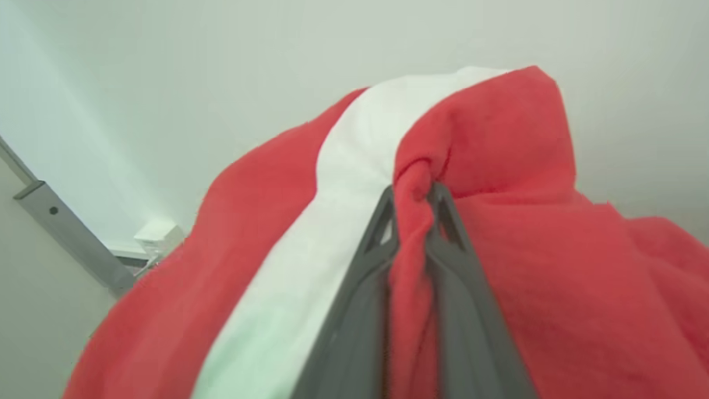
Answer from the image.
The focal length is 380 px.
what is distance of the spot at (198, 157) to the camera From where the picture was taken, the spot at (198, 157) is about 0.667 m away.
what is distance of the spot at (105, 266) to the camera From where the picture was taken, the spot at (105, 266) is about 0.751 m away.
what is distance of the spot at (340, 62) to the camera From where the picture was taken, the spot at (340, 62) is about 0.459 m away.
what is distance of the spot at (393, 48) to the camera From where the picture was taken, the spot at (393, 48) is about 0.421 m away.
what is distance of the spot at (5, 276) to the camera From where the picture was taken, the spot at (5, 276) is about 0.641 m away.
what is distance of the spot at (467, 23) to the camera From where the picture was taken, the spot at (467, 23) is about 0.372 m away.
